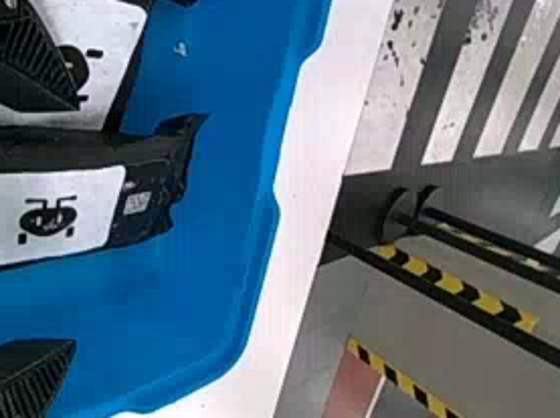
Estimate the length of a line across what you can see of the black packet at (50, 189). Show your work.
Real span ≈ 5.7 cm
Endpoints: (47, 130), (55, 257)
Span in the image = √((55 - 47)² + (257 - 130)²) = 127 px
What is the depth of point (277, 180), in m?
0.357
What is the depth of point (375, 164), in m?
2.021
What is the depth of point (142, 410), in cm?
24.4
